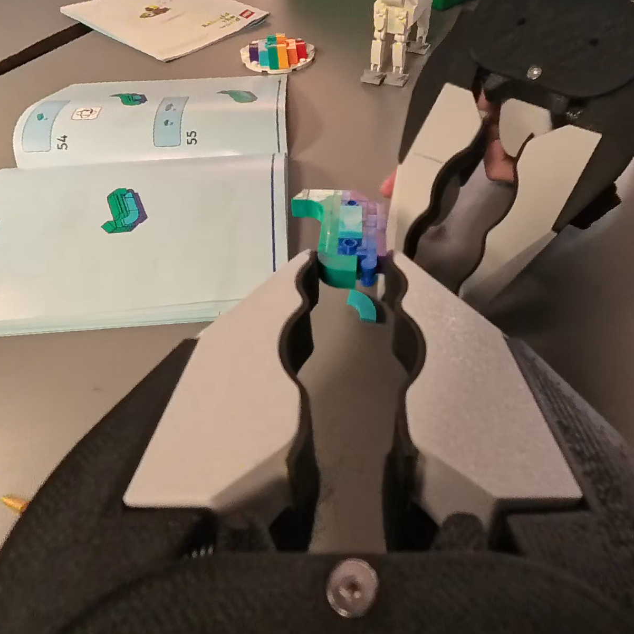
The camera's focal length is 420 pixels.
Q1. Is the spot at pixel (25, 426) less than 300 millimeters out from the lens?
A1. Yes

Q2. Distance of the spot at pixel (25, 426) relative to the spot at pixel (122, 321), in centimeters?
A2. It comes to 5.6 centimeters.

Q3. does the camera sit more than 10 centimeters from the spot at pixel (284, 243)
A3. Yes

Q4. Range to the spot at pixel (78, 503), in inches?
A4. 2.7 inches from the camera.

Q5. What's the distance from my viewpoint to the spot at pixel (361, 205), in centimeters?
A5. Its depth is about 15.5 centimeters.

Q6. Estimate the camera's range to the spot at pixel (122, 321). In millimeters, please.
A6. Close to 212 millimeters.

